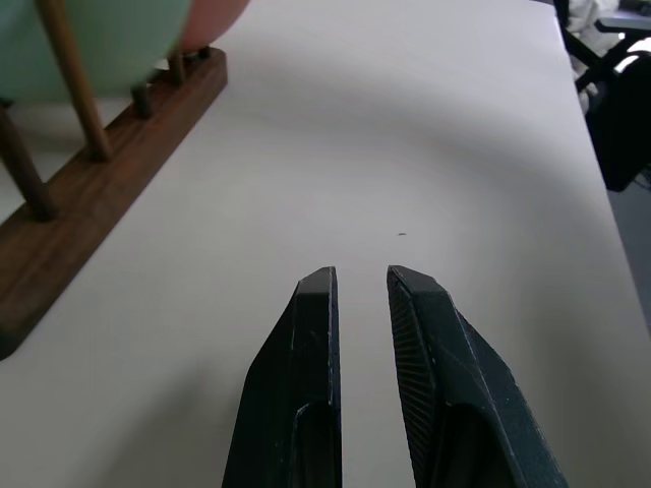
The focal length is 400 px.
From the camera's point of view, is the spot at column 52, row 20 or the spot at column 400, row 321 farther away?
The spot at column 52, row 20.
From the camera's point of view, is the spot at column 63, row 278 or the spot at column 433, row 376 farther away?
The spot at column 63, row 278.
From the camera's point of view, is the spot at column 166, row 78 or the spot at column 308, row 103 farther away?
The spot at column 308, row 103.
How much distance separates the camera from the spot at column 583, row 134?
About 283 millimetres.
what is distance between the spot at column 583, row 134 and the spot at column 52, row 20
About 313 millimetres.
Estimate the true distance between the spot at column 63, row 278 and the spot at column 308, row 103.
About 174 millimetres.
